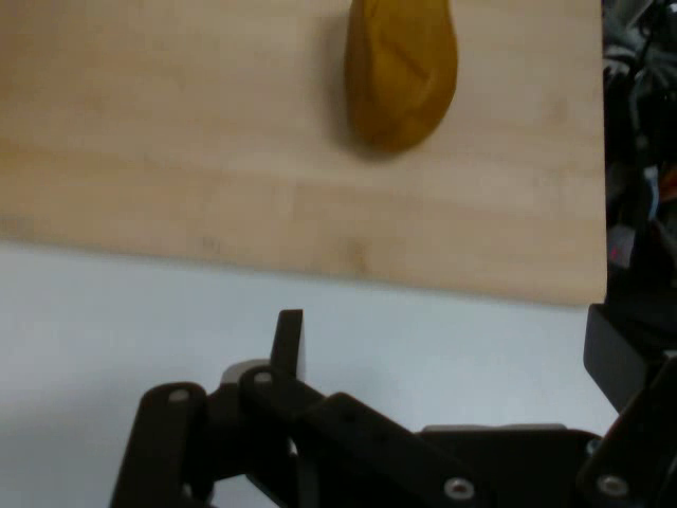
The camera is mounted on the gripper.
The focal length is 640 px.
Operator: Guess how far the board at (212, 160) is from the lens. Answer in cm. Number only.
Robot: 32.3
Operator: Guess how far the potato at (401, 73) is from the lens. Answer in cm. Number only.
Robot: 29.5
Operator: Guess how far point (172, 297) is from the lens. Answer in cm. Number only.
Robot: 31.1
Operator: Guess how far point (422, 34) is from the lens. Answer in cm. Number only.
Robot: 30.0
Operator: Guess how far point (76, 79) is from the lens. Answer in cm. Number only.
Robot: 32.3
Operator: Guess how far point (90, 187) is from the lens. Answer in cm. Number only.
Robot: 31.1
